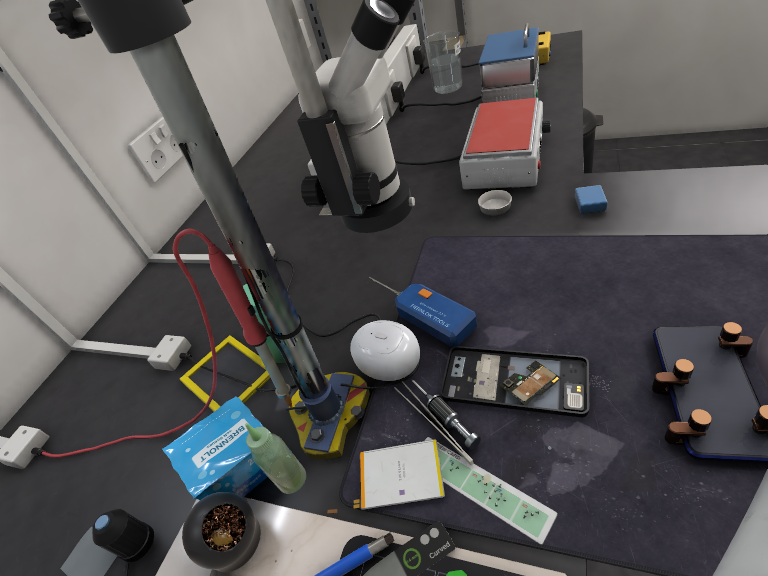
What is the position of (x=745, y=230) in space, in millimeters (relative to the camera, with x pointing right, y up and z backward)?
(497, 79, -645)

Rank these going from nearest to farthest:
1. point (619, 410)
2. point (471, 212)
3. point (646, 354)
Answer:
1. point (619, 410)
2. point (646, 354)
3. point (471, 212)

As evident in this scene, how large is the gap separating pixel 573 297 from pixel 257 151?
35.39 inches

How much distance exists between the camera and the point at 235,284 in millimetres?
410

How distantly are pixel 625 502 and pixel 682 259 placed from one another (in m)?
0.352

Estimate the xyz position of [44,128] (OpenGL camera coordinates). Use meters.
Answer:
(-0.543, 0.255, -0.751)

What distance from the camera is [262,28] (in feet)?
4.176

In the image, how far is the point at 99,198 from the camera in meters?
0.844

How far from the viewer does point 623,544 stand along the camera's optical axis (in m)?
0.417

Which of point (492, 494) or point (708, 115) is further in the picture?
point (708, 115)

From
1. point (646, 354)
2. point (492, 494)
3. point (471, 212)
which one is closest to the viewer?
point (492, 494)

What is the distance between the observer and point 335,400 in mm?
554

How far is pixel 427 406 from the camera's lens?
0.548 m

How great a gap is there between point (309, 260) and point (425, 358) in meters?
0.316

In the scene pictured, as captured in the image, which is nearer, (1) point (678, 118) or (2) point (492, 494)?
(2) point (492, 494)

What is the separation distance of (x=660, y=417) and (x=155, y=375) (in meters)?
0.672

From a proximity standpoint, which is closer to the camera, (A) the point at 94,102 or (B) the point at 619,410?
(B) the point at 619,410

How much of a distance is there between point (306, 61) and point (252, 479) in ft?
1.417

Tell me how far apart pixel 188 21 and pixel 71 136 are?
664 millimetres

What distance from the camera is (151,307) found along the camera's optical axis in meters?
0.837

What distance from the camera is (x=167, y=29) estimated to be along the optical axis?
0.267 m

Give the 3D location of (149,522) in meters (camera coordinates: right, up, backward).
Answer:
(-0.271, -0.271, -0.542)

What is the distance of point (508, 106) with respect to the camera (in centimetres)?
90.4
